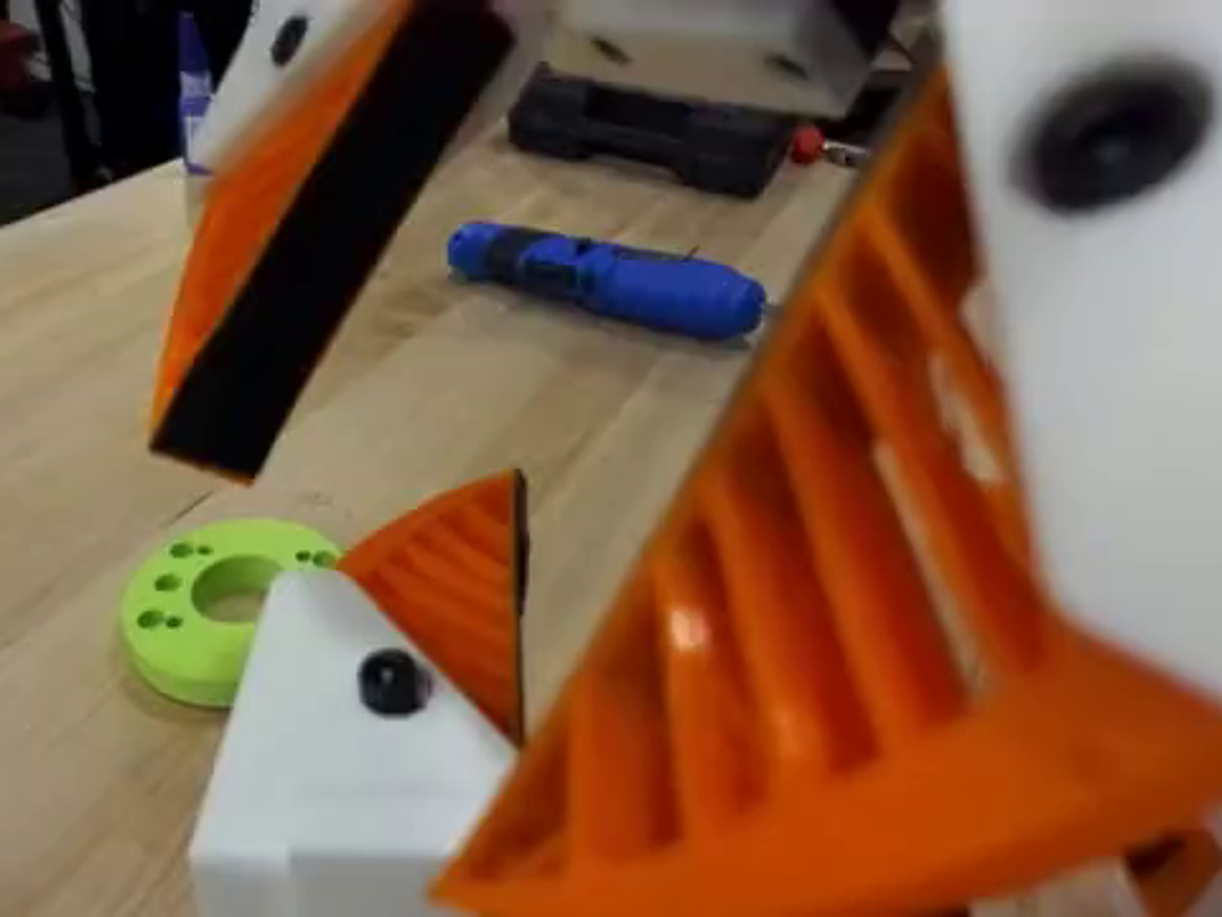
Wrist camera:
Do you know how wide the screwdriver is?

4.7 cm

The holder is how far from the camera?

34.1 cm

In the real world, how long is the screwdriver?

20.5 cm

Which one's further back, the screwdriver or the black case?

The black case

